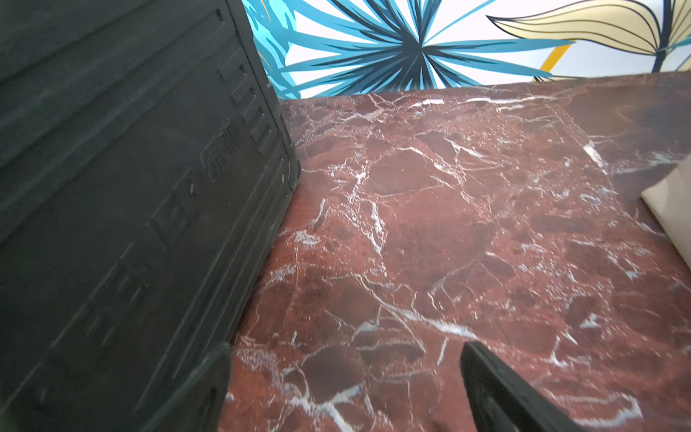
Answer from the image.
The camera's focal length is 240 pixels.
[INFO] pixel (367,377) camera distance: 19.4 centimeters
[INFO] depth of pixel (412,257): 24.6 centimeters
[INFO] range pixel (412,257) to pixel (470,39): 35.3 centimeters
[INFO] distance from camera to pixel (190,261): 16.4 centimeters
[INFO] pixel (318,357) depth estimate: 20.8 centimeters
[INFO] farther item, pixel (470,39) vs pixel (388,260): Pixel (470,39)
[INFO] Euclidean distance pixel (190,261) to pixel (388,260): 17.2 centimeters
[INFO] pixel (203,280) distance to camera: 17.6 centimeters
